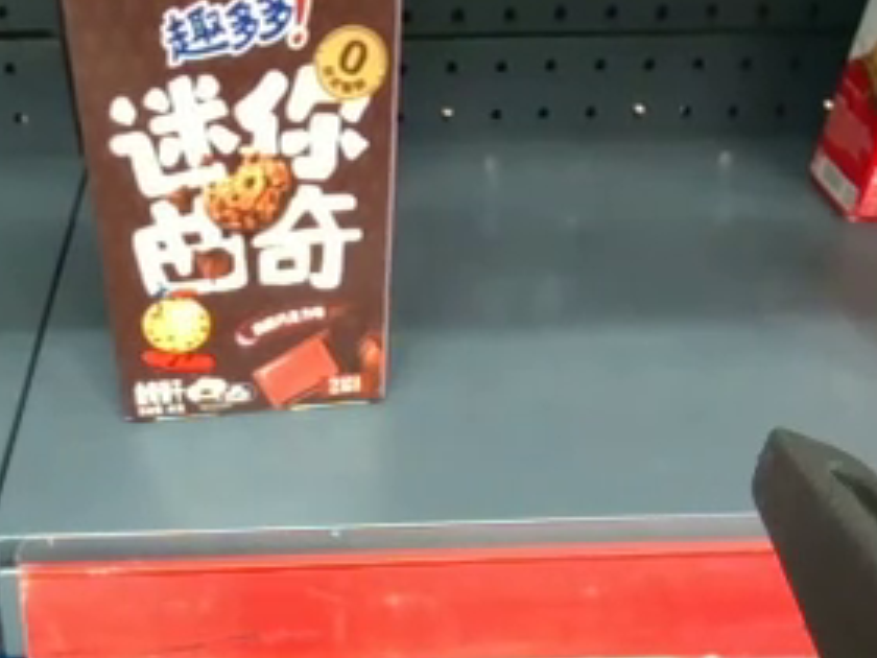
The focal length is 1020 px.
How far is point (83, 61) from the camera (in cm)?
26.6
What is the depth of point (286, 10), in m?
0.26
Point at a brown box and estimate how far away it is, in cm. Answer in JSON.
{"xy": [230, 17], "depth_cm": 26.3}
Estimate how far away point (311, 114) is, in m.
0.28
